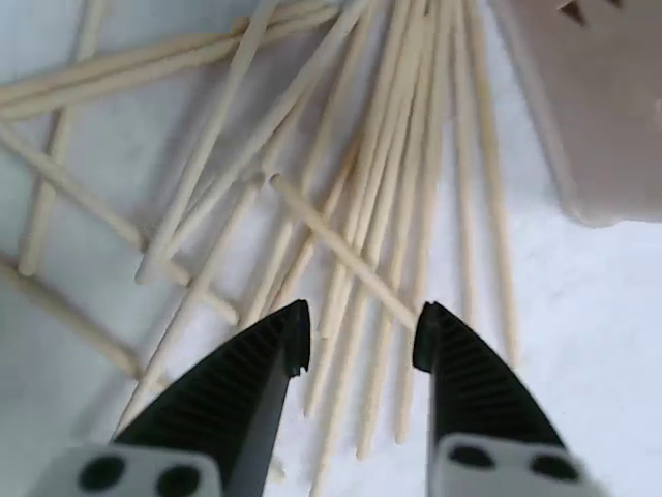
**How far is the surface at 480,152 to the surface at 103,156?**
13.9 cm.

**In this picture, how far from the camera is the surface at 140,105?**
16.1 cm.

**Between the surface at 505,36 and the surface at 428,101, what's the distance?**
3.8 cm.

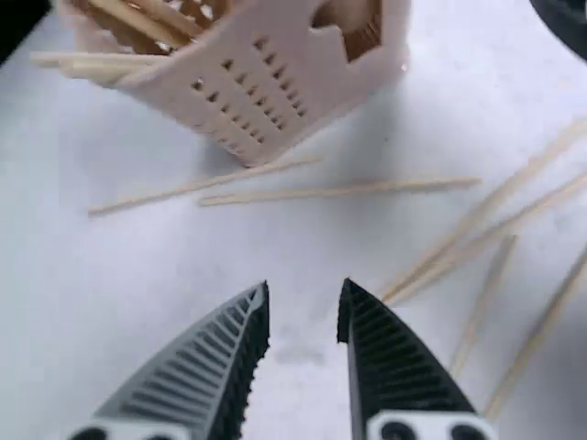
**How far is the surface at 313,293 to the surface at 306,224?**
4.9 cm.

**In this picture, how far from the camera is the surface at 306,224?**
29.3 cm.

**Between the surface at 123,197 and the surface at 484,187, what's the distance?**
26.9 cm.

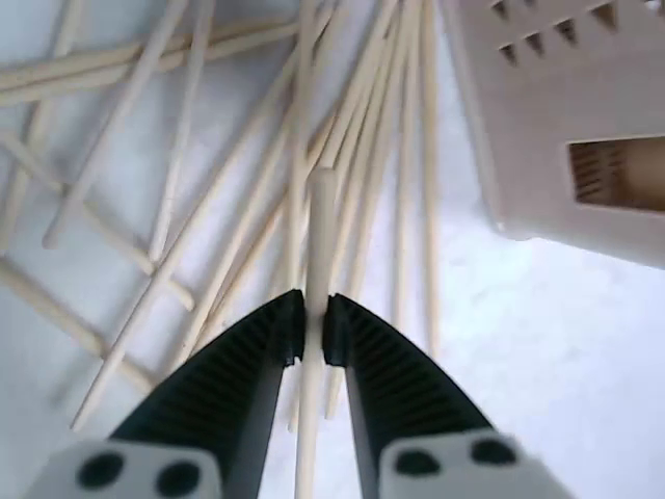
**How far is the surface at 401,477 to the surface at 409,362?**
3.5 cm.

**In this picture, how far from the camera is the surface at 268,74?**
18.6 cm.

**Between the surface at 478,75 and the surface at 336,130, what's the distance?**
6.2 cm.

